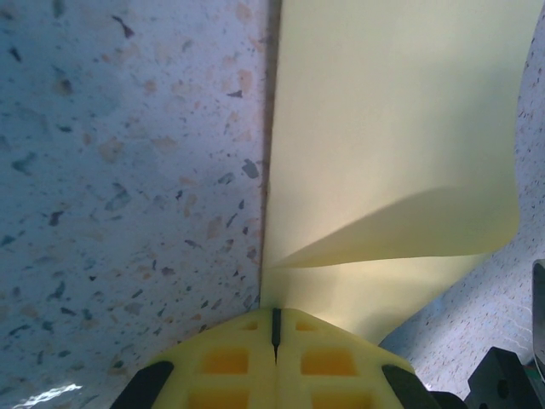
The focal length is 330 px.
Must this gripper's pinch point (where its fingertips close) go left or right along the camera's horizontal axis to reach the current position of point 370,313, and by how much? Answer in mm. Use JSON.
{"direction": "right", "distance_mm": 35}

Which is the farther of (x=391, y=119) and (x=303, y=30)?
(x=391, y=119)

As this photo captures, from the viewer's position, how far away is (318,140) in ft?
0.262

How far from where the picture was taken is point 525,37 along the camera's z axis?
0.378 ft

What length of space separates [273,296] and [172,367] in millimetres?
35

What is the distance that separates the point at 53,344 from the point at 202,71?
0.058 m

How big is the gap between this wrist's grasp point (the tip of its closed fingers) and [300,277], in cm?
1.5

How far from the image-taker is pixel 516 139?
143mm

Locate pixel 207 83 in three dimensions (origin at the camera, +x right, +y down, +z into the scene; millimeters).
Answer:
(-12, -22, 60)

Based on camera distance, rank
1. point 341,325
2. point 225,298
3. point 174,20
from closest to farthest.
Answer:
1. point 174,20
2. point 225,298
3. point 341,325

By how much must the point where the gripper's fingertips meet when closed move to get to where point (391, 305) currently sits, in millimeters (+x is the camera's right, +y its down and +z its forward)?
(45, 5, 36)

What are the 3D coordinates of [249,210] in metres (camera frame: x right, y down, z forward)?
(-0.005, 0.002, 0.076)

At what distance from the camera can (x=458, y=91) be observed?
105mm

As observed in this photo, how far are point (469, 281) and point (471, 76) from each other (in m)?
0.115

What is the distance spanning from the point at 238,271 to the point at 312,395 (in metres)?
0.033

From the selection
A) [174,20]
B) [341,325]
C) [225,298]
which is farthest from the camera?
[341,325]

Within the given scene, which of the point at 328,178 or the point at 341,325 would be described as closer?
the point at 328,178

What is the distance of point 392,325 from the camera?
0.139 meters

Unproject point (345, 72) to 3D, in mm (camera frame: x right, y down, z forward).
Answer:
(17, -31, 77)

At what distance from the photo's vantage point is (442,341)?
0.609 ft

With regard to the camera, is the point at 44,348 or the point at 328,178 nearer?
the point at 44,348

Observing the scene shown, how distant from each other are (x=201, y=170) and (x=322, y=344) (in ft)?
0.146

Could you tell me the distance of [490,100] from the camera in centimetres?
11.7

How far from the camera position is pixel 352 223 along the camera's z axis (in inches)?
3.86

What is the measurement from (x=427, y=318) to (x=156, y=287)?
0.459ft

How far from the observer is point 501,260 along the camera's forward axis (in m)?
0.192

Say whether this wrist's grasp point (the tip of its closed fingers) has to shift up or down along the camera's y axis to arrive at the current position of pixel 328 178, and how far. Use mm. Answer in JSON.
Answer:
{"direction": "up", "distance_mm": 41}
